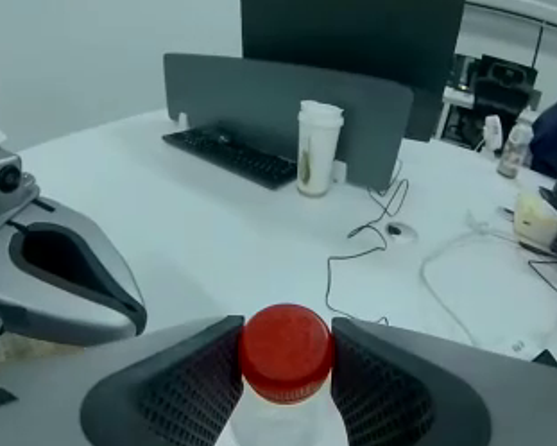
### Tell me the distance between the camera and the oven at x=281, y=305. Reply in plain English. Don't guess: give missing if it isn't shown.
missing

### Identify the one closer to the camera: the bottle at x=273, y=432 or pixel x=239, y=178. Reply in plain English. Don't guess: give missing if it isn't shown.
In the comparison between the bottle at x=273, y=432 and pixel x=239, y=178, the closer to the camera is the bottle at x=273, y=432.

